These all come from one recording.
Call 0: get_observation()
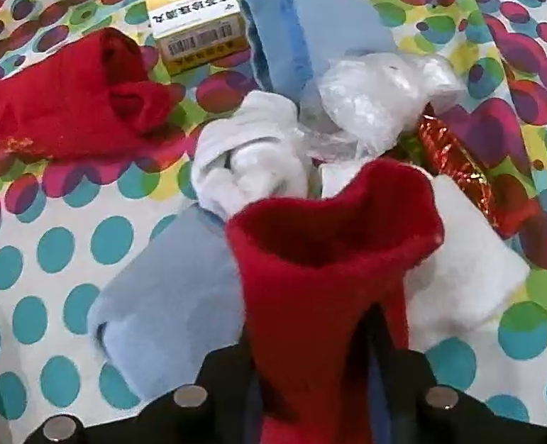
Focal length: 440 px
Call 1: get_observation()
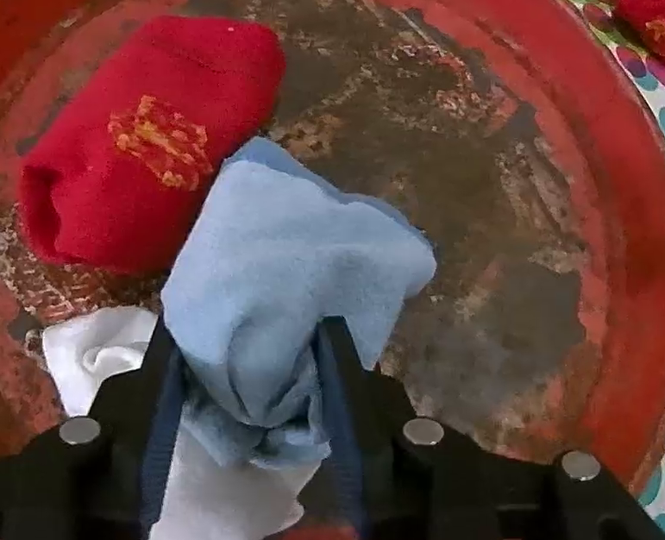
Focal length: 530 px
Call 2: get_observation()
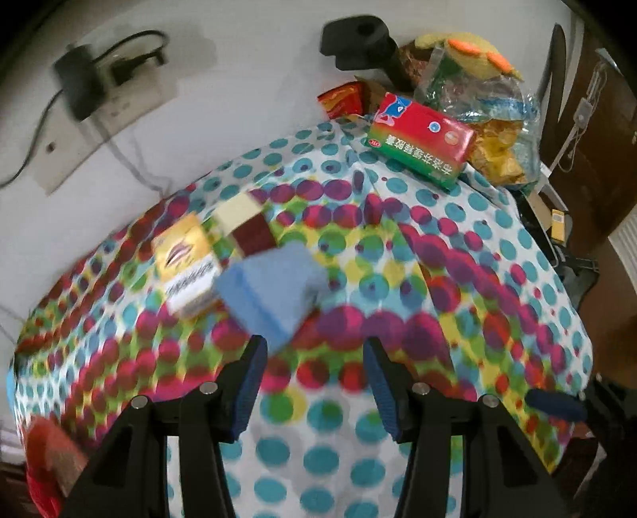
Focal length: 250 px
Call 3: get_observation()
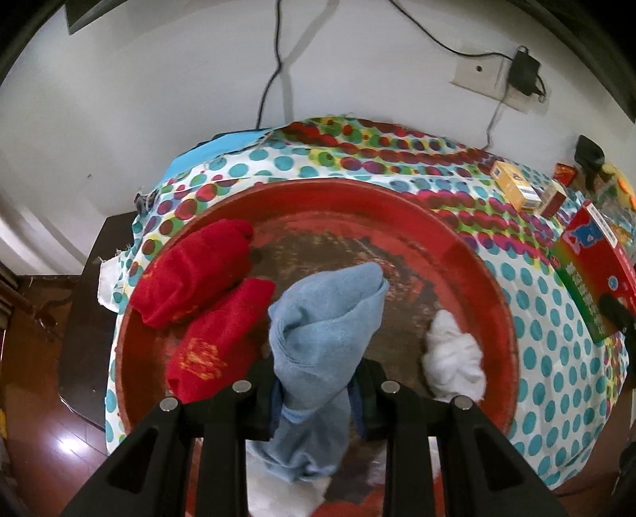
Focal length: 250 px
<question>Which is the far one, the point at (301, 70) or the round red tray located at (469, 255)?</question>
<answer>point at (301, 70)</answer>
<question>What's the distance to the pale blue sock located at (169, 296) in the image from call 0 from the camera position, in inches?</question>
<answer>6</answer>
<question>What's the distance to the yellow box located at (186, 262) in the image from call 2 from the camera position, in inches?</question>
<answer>7</answer>
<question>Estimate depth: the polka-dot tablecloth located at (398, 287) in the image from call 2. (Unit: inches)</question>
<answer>7</answer>
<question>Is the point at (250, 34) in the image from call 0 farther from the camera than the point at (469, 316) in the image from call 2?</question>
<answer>Yes</answer>
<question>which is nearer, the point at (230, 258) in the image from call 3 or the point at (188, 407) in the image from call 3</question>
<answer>point at (188, 407) in the image from call 3</answer>
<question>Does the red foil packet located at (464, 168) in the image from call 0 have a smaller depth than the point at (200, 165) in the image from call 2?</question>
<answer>Yes</answer>
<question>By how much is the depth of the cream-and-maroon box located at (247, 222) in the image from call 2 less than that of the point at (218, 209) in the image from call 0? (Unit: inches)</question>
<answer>1</answer>
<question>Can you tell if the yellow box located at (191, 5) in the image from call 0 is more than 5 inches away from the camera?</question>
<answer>Yes</answer>
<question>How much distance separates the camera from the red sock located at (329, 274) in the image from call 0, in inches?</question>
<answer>3</answer>
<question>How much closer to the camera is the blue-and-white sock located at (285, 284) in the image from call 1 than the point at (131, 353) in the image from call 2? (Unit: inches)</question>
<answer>2</answer>
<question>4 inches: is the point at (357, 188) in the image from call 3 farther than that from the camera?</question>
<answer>Yes</answer>
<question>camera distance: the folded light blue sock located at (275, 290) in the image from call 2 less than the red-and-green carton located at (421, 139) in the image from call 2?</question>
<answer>Yes</answer>
